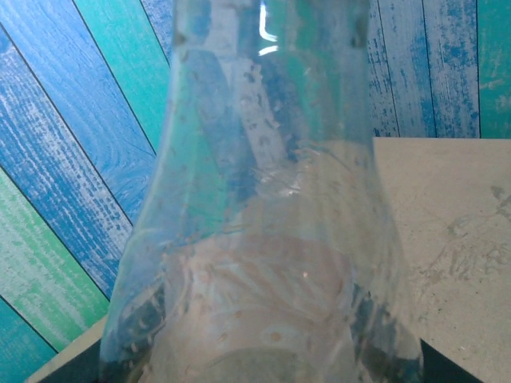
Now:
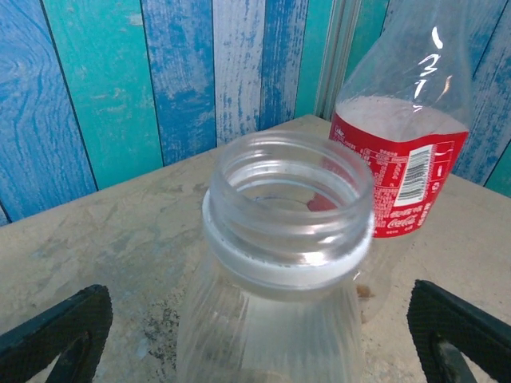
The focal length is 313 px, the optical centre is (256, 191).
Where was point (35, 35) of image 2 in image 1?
[150, 159]
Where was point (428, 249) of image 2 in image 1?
[427, 196]
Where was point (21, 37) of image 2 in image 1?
[144, 162]
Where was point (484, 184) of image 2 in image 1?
[479, 135]
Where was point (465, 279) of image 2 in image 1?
[455, 205]
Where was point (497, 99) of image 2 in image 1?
[453, 73]
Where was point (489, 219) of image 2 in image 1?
[474, 160]
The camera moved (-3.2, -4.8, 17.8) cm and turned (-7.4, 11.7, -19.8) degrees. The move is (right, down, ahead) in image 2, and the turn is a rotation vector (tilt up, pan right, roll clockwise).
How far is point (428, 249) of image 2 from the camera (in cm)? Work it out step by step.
Match in image 1: (427, 196)
Lens distortion: small
Corrected for the turn = (427, 196) rotated by (7.4, -11.7, 19.8) degrees = (348, 200)
Disparity in x = 348 − 428 = -80 px
Pixels from centre = 348 − 256 = 92 px
Depth = (focal length × move right − pixels from centre × move ahead) / disparity = (313 × (-3.2) − 92 × 17.8) / (-80) = (-1001.6 − 1637.6) / (-80) = -2639.2 / (-80) = 33.0 cm
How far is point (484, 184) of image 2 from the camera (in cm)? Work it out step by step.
Match in image 1: (479, 135)
Lens distortion: small
Corrected for the turn = (479, 135) rotated by (7.4, -11.7, 19.8) degrees = (409, 164)
Disparity in x = 409 − 484 = -75 px
Pixels from centre = 409 − 256 = 153 px
Depth = (focal length × move right − pixels from centre × move ahead) / disparity = (313 × (-3.2) − 153 × 17.8) / (-75) = (-1001.6 − 2723.4) / (-75) = -3725 / (-75) = 49.7 cm
